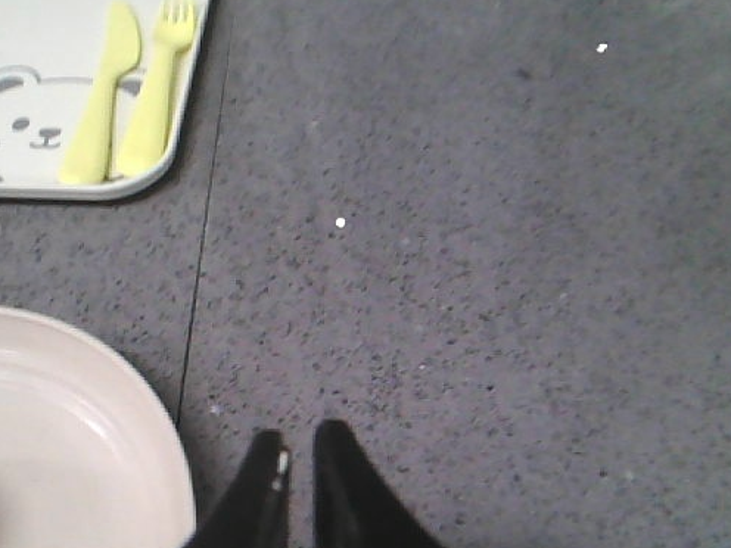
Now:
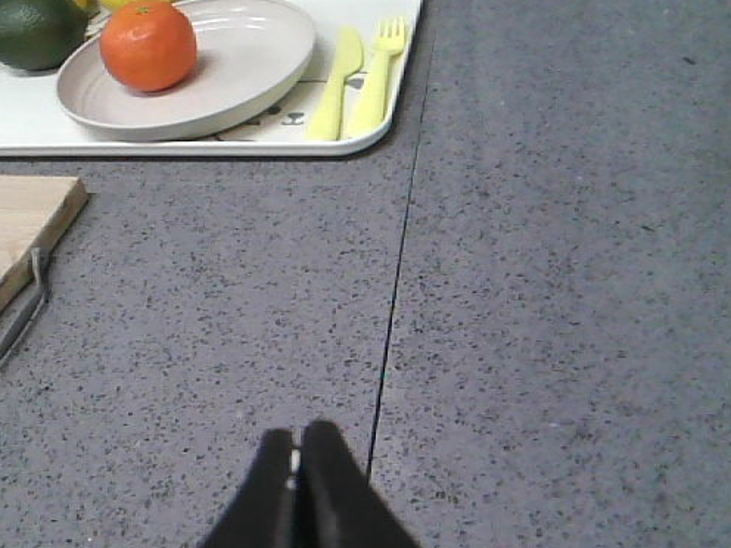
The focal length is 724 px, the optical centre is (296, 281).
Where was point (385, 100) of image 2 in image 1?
[168, 117]
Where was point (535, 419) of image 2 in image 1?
out of view
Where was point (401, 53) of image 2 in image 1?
[189, 48]
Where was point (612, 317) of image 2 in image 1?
[448, 458]
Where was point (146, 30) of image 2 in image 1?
out of view
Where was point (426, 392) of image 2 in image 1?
out of view
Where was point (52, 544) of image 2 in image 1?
out of view
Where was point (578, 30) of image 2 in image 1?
[401, 24]
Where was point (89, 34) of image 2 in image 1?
out of view
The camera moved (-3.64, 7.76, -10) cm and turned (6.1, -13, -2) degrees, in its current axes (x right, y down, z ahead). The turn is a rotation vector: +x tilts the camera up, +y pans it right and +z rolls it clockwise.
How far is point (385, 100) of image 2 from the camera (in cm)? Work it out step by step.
In image 1: (168, 117)
Lens distortion: small
With the camera's turn undone = (168, 117) rotated by (-6.1, 13, 2) degrees = (339, 197)
Shift in y = 197 − 100 = 97 px
Pixels from centre = 197 − 281 = -84 px
Depth = (focal length × move down − pixels from centre × move ahead) ÷ shift = (724 × 7.76 − (-84) × (-10)) ÷ 97 = (5618.24 − 840) ÷ 97 = 4778.24 ÷ 97 = 49.3 cm
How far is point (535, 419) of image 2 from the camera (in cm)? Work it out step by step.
In image 1: out of view, so can't triangulate
Estimated depth ≈ 30.5 cm
